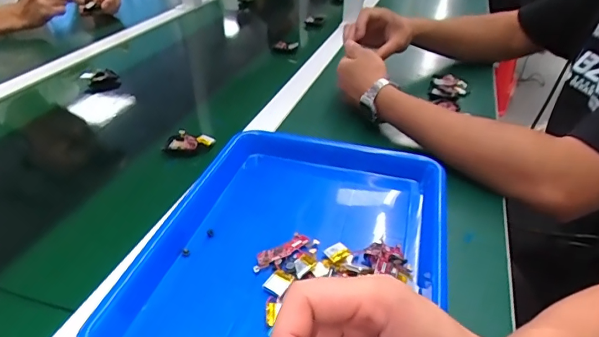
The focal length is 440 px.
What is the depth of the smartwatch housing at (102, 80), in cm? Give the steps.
Edges: (80, 79), (116, 73)
Actual size ≈ 6.3 cm
Size in pixels = √((116 − 80)² + (79 − 73)²) = 36 px
Depth = focal length × actual size ÷ size in pixels = 440 × 6.3 ÷ 36 = 77.0 cm
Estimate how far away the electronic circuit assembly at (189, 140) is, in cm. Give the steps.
Edges: (167, 140), (215, 142)
Actual size ≈ 6.4 cm
Size in pixels = √((215 − 167)² + (142 − 140)²) = 48 px
Depth = focal length × actual size ÷ size in pixels = 440 × 6.4 ÷ 48 = 58.7 cm
